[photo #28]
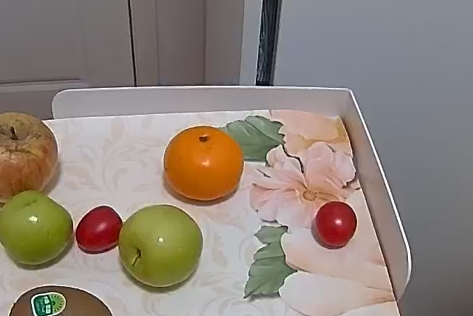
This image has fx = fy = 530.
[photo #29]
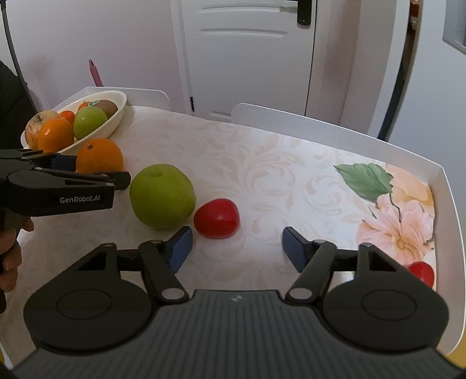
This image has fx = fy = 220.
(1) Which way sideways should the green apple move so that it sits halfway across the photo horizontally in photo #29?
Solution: right
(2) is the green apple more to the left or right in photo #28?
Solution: left
